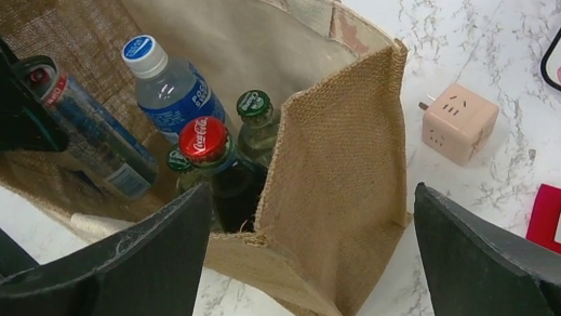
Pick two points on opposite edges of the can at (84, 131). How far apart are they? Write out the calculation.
Real size ≈ 13.4 cm
Edge pixels: (16, 62), (145, 192)
Apparent size = √((145 − 16)² + (192 − 62)²) = 183 px
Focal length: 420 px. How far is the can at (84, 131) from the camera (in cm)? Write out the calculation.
Depth = focal length × real size / apparent size = 420 × 13.4 / 183 = 30.8 cm
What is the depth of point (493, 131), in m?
0.475
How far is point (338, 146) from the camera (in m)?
0.260
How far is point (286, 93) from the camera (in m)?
0.392
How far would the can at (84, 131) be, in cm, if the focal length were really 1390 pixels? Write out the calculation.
Depth = focal length × real size / apparent size = 1390 × 13.4 / 183 = 101.8 cm
